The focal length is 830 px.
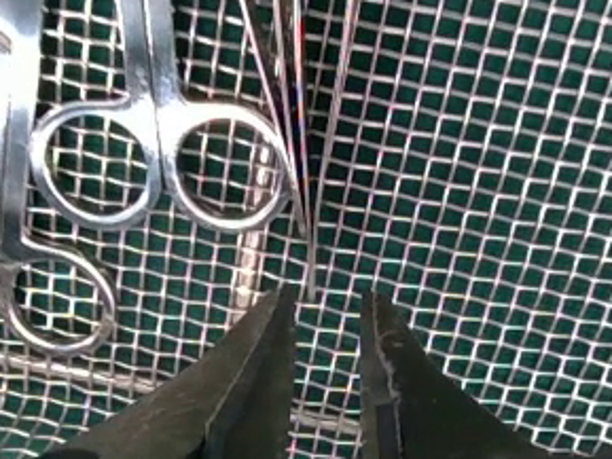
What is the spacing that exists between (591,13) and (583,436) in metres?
0.101

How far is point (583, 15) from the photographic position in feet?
0.496

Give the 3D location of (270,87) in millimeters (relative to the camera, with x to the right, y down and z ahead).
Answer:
(-7, -28, 163)

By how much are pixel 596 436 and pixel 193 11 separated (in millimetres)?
134

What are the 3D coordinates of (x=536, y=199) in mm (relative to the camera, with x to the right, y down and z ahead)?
(48, -6, 169)

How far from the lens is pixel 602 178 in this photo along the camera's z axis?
16.5 cm

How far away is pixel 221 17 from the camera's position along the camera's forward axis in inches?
6.26

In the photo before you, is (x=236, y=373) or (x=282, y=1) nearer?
(x=236, y=373)

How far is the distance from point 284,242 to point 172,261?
26mm

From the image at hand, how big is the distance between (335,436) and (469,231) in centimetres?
6.3

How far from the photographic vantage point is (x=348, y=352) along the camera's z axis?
191 mm

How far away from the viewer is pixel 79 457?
0.246ft

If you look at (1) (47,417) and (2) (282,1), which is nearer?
(2) (282,1)

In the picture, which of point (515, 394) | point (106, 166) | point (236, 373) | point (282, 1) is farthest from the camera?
point (515, 394)

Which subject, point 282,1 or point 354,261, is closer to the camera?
point 282,1

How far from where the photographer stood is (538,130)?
16.3 centimetres

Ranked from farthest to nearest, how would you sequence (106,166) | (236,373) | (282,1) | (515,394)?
(515,394) → (106,166) → (282,1) → (236,373)

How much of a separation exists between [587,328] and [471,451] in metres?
0.118

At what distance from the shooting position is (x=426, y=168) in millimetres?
168

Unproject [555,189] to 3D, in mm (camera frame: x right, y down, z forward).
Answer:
(52, -8, 169)

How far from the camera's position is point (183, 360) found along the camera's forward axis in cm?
10.5

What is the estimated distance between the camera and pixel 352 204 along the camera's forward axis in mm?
175

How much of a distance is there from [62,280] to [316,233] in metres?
0.059
